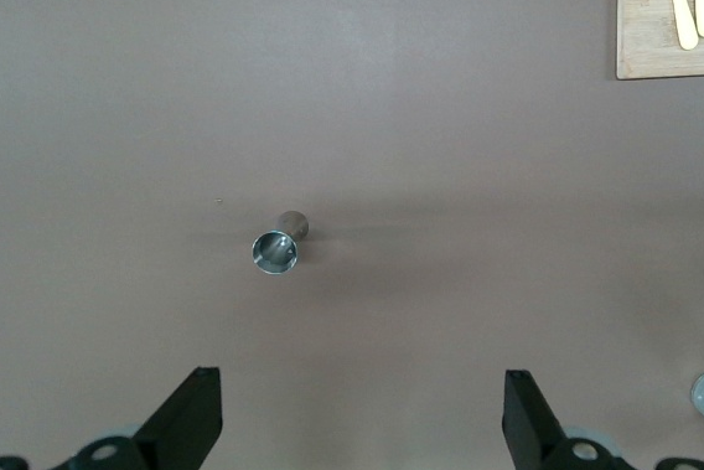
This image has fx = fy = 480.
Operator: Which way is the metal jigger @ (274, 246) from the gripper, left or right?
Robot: For alignment with the metal jigger @ (274, 246), the direction of travel is left.
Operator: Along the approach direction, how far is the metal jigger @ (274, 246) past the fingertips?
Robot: Along where the gripper points, the separation between its tips and the metal jigger @ (274, 246) is 38.2 centimetres.
